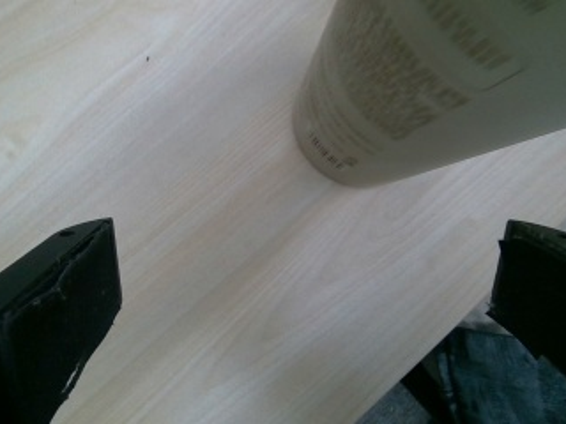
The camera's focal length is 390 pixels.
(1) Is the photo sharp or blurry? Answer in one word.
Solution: Blurry
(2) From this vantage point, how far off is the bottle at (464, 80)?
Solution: The depth is 91 mm.
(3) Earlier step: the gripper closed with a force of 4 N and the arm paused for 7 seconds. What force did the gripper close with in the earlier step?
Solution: The gripper closed with a force of 4 N.
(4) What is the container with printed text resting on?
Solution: It is resting on the light wood-grain surface.
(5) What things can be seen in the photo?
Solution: A pale container with printed text, a light wood-grain surface, two black gripper fingers and some dark blue fabric are in view.
